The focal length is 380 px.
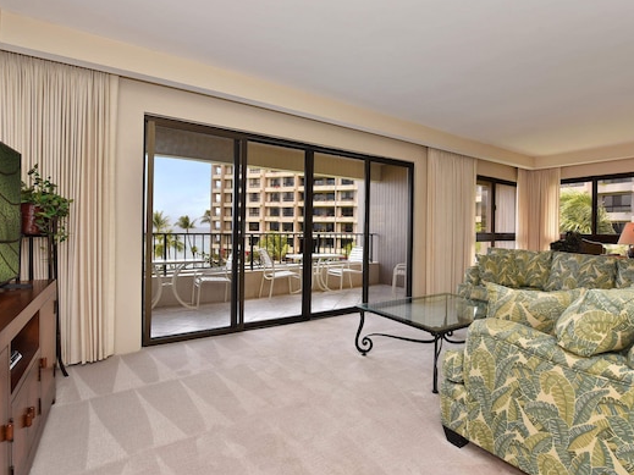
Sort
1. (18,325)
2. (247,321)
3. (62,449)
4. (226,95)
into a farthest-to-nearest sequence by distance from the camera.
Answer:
(247,321) > (226,95) > (62,449) > (18,325)

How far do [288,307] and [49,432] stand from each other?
2847mm

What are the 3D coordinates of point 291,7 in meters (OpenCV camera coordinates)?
(-0.16, -1.46, 2.40)

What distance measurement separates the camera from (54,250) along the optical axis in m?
2.91

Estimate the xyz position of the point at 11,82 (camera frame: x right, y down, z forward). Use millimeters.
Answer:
(-2168, -1111, 2843)

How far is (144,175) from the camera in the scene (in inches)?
137

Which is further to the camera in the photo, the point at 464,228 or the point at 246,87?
the point at 464,228

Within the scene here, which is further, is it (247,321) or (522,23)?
(247,321)

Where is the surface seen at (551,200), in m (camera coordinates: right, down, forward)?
(4.38, -0.68, 6.75)

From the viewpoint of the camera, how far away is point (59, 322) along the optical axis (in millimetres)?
2972

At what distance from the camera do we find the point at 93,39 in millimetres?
2932

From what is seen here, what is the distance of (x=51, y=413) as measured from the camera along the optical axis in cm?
234

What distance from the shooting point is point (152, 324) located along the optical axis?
144 inches

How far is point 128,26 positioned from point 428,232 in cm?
434

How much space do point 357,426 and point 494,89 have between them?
10.9 ft

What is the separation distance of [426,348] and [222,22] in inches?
123

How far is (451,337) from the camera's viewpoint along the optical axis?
368cm

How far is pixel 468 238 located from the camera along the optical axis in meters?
6.05

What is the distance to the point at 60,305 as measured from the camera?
120 inches

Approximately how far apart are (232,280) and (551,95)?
12.4 ft

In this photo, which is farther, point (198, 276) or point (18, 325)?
point (198, 276)

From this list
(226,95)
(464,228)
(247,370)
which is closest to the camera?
(247,370)

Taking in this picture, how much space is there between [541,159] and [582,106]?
3.04m
